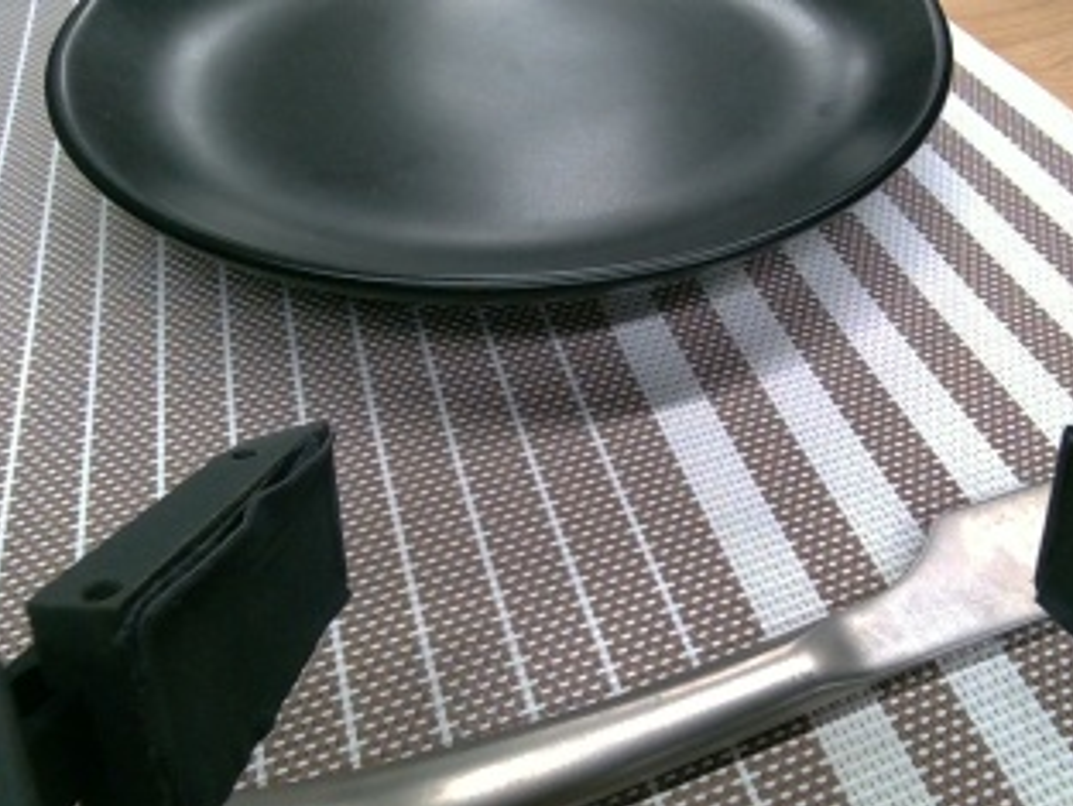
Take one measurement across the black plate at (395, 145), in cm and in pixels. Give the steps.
True size ≈ 16.7 cm
Edges: (66, 149), (913, 149)
Size in the image = 913 - 66 = 847 px
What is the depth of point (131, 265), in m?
0.166
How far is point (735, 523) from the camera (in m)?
0.129
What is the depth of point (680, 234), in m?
0.156
